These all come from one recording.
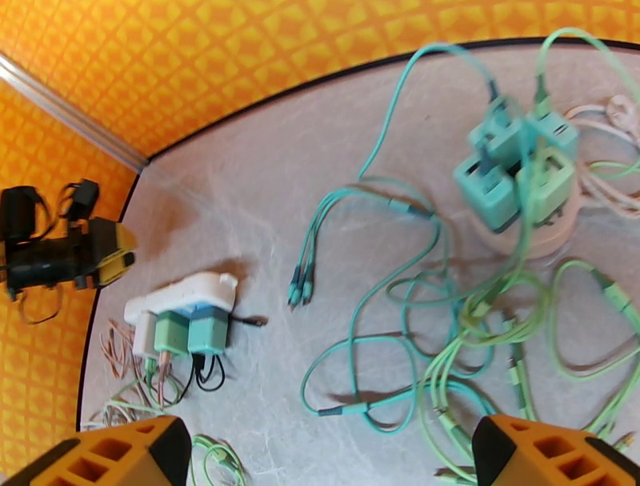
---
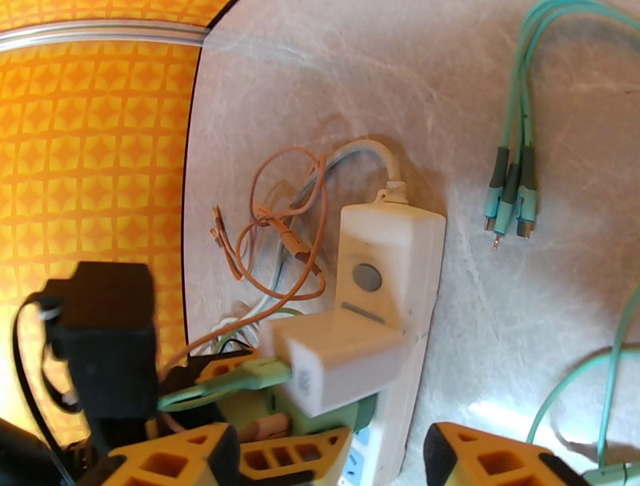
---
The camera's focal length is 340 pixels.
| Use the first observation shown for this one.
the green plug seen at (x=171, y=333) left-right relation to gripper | left |
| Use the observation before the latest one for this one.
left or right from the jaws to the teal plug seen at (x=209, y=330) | left |
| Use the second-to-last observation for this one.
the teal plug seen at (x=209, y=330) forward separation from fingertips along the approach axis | 19.4 cm |
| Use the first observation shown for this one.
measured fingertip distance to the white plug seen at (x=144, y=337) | 34.4 cm |
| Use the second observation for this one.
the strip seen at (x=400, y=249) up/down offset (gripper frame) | 2.1 cm up |
